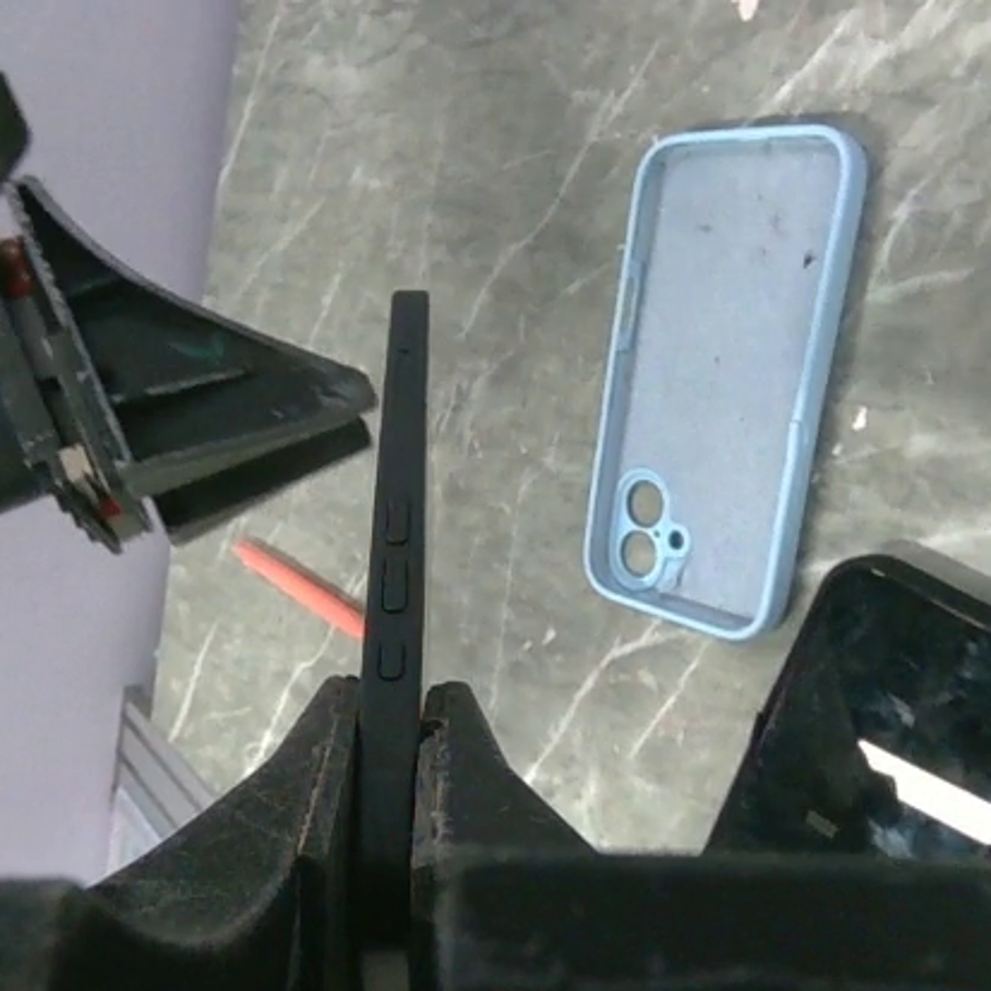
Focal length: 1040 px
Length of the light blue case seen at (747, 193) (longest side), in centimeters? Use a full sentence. End to end, the light blue case seen at (747, 193) spans about 15.6 centimeters.
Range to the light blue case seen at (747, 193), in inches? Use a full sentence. The light blue case seen at (747, 193) appears at a camera distance of 12.5 inches.
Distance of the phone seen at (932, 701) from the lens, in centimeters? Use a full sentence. The phone seen at (932, 701) lies at roughly 27.7 centimeters from the camera.
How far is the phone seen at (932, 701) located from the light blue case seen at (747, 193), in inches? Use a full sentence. distance from the phone seen at (932, 701) to the light blue case seen at (747, 193) is roughly 6.3 inches
